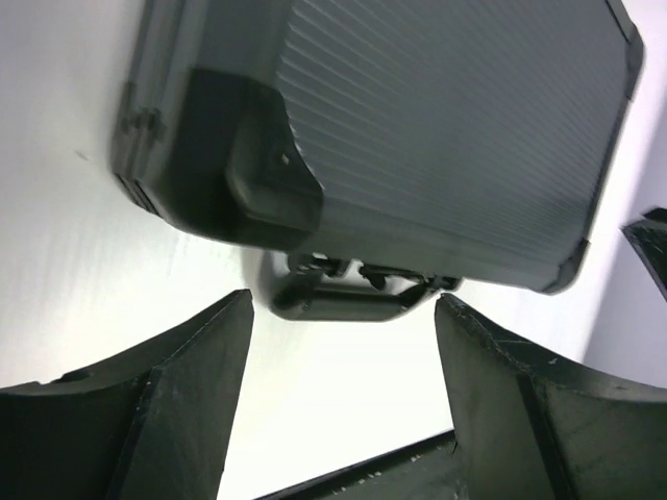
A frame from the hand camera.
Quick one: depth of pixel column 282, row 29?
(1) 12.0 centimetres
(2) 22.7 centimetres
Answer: 1
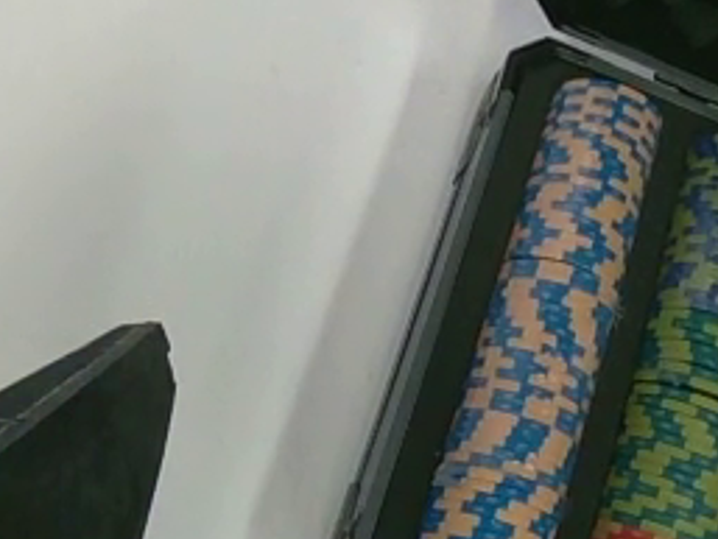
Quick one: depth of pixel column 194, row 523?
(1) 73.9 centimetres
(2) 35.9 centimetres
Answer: 2
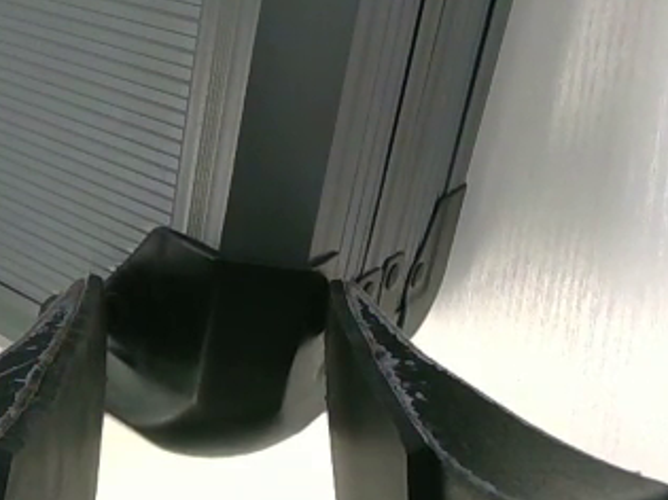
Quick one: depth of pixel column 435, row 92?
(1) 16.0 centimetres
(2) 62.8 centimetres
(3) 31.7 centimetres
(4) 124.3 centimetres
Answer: 1
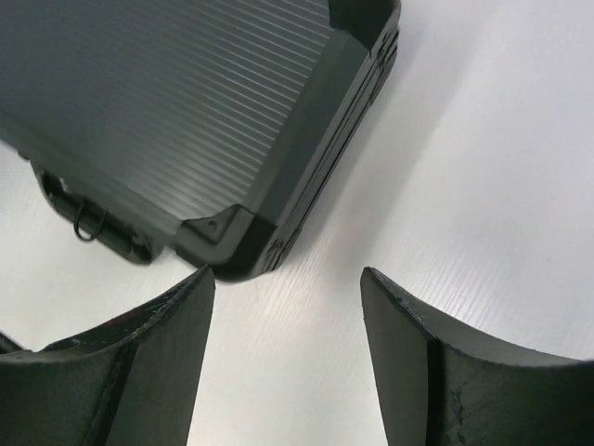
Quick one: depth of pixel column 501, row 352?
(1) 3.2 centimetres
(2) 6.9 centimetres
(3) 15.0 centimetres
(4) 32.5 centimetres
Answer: 2
